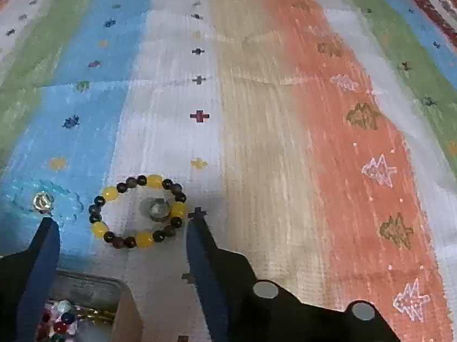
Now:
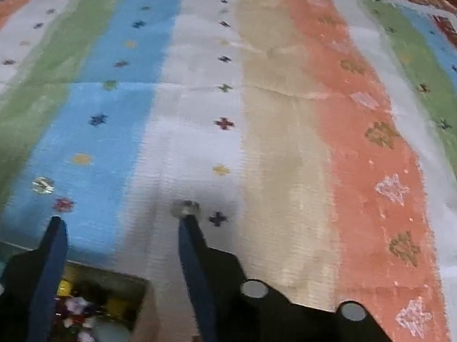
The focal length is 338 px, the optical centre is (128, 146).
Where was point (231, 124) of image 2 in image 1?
[207, 116]
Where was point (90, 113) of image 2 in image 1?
[64, 115]
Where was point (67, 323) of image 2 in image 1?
[50, 331]
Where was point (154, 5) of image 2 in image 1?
[126, 3]
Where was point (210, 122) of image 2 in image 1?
[186, 116]
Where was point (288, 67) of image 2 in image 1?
[264, 54]
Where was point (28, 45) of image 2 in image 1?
[1, 53]
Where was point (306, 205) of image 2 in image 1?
[289, 194]
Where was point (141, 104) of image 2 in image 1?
[114, 103]
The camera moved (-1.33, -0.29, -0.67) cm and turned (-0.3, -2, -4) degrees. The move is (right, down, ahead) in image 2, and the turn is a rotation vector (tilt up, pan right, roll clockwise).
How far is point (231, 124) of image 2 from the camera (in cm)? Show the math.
Same point in image 1: (207, 116)
Lens distortion: small
With the camera's turn undone = (207, 116) rotated by (0.3, 2, 4) degrees = (222, 120)
Parallax in x = 222 - 231 = -9 px, too small to triangulate
Depth ~ 34.6 cm
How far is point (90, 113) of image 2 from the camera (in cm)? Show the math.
Same point in image 1: (64, 115)
Lens distortion: small
With the camera's turn undone = (64, 115) rotated by (0.3, 2, 4) degrees = (78, 109)
Parallax in x = 78 - 90 = -12 px
Pixels from centre = 78 - 128 = -50 px
Depth = (focal length * move right - pixels from centre * move ahead) / parallax = (338 * (-1.33) - (-50) * (-0.67)) / (-12) = (-449.54 - 33.5) / (-12) = -483.04 / (-12) = 40.3 cm
